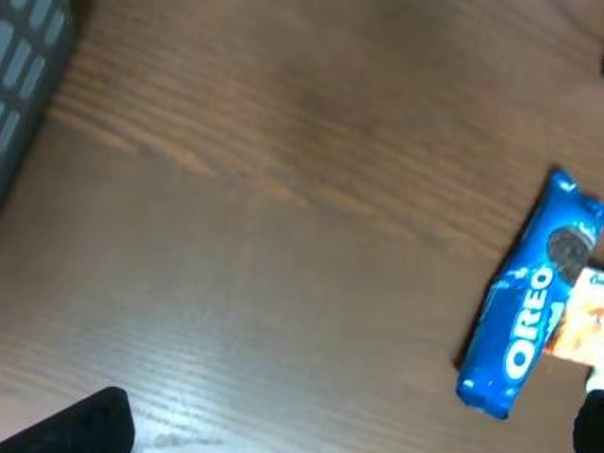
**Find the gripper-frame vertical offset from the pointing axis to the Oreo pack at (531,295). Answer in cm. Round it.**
down 11 centimetres

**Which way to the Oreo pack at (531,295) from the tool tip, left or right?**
right

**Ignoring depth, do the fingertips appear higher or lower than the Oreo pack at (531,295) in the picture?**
lower

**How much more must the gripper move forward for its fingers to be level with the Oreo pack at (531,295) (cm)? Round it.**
23 centimetres

